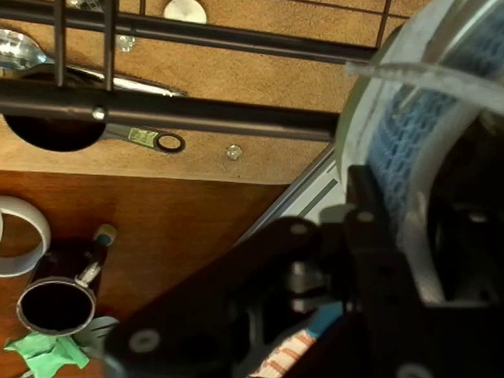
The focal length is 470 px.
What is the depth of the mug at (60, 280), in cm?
47.0
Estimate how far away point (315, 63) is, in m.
0.52
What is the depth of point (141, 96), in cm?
19.4
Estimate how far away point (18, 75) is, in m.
0.46
